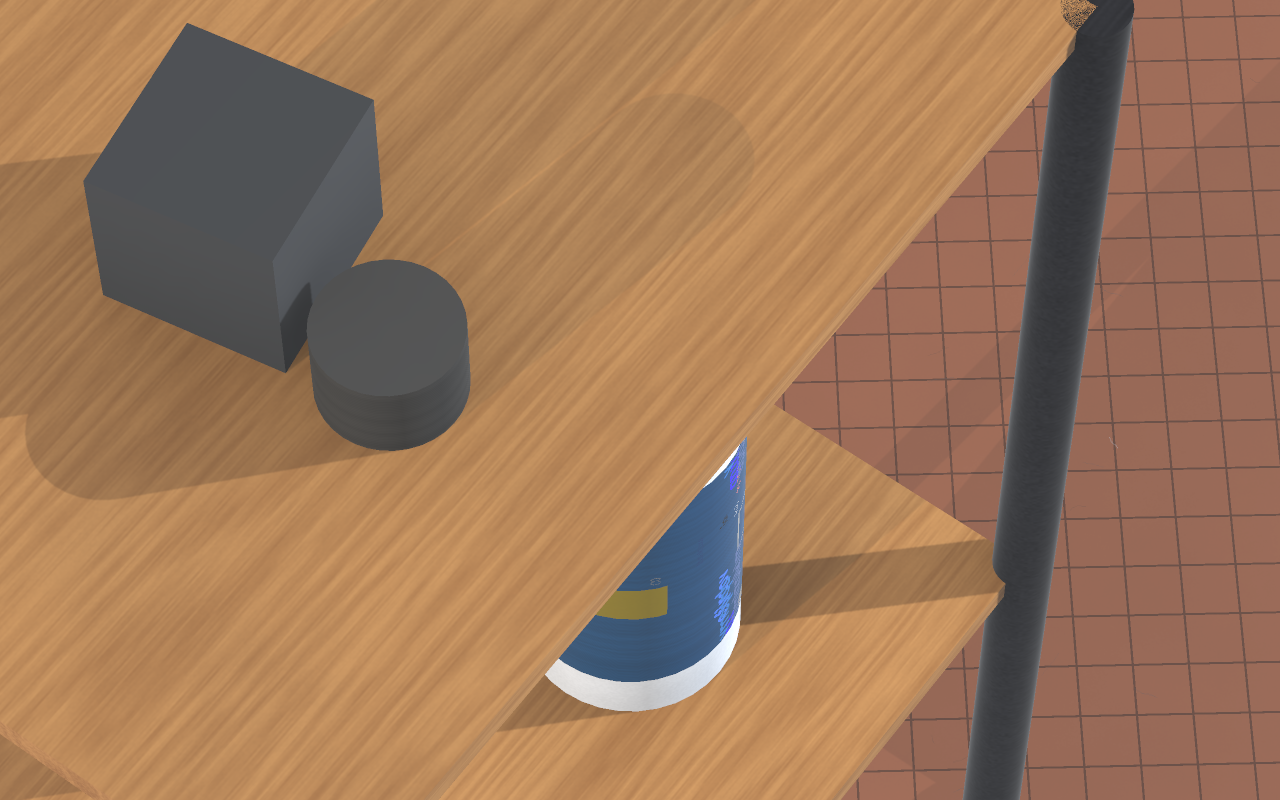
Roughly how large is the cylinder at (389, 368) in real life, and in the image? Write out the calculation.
True span ≈ 3.6 cm
Edge pixels: (383, 260), (394, 450)
Apparent span = sqrt((394 - 383)^2 + (450 - 260)^2) = 190 px
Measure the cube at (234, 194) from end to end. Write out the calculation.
True span ≈ 5.6 cm
Edge pixels: (178, 326), (290, 65)
Apparent span = sqrt((290 - 178)^2 + (326 - 65)^2) = 284 px
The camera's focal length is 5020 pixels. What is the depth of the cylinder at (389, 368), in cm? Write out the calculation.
Depth = focal length * true span / apparent span = 5020 * 3.6 / 190 = 95.1 cm
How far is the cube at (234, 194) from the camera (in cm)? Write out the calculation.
Depth = focal length * true span / apparent span = 5020 * 5.6 / 284 = 99.0 cm
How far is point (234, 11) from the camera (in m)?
1.001
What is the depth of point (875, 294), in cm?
178.3
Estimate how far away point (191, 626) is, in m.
0.930
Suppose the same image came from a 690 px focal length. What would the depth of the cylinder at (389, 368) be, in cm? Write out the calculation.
Depth = focal length * true span / apparent span = 690 * 3.6 / 190 = 13.1 cm
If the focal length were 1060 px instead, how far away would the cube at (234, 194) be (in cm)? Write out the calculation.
Depth = focal length * true span / apparent span = 1060 * 5.6 / 284 = 20.9 cm
